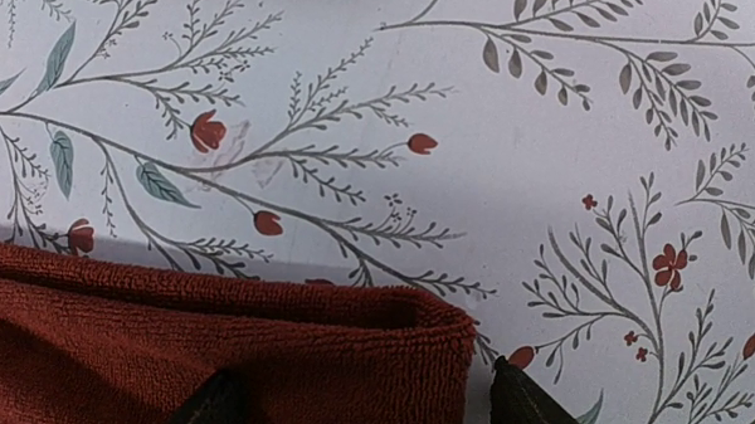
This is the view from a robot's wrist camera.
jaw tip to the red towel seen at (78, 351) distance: 0.08 m.
